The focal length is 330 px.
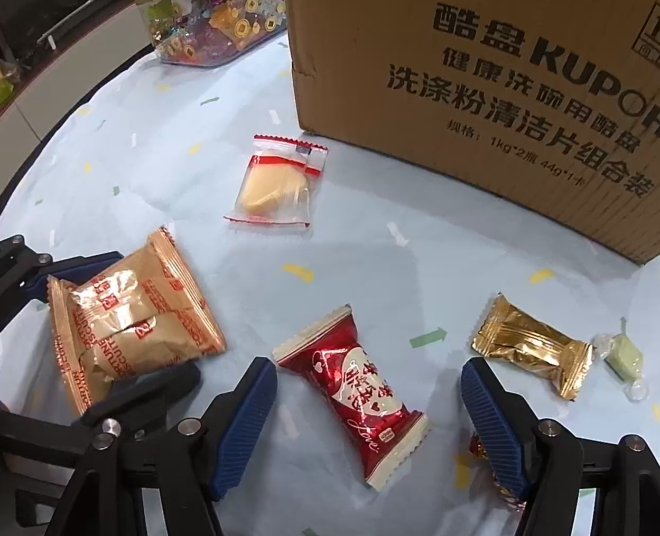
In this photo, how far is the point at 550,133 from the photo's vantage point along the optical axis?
106 millimetres

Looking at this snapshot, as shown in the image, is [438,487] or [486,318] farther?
[486,318]

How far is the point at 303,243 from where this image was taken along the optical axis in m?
0.153

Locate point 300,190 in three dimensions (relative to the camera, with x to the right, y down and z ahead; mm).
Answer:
(-15, -37, 155)

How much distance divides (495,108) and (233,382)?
0.159 meters

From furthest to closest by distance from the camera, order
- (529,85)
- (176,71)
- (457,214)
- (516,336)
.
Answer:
(176,71) > (457,214) > (516,336) > (529,85)

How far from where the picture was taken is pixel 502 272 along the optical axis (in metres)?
0.139

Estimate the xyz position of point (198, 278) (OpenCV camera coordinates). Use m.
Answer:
(-0.063, 0.005, 0.148)

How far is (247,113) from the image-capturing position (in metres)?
0.200

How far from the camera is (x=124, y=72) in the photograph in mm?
262

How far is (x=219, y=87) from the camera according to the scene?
22.1 cm

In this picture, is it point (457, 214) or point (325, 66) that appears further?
point (457, 214)

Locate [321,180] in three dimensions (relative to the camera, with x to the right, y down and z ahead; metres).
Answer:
(-0.005, -0.046, 0.168)

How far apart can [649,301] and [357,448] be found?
7.29 inches

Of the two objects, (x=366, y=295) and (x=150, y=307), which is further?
(x=366, y=295)

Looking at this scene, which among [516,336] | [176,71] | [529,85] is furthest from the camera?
[176,71]

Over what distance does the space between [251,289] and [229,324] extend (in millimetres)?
19

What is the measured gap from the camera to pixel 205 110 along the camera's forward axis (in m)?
0.208

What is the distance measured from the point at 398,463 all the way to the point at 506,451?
0.049 metres

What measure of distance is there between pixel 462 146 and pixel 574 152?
0.181ft

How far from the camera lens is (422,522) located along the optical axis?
0.313 feet

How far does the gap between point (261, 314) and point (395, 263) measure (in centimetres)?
6.3

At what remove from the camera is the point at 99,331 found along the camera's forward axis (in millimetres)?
100
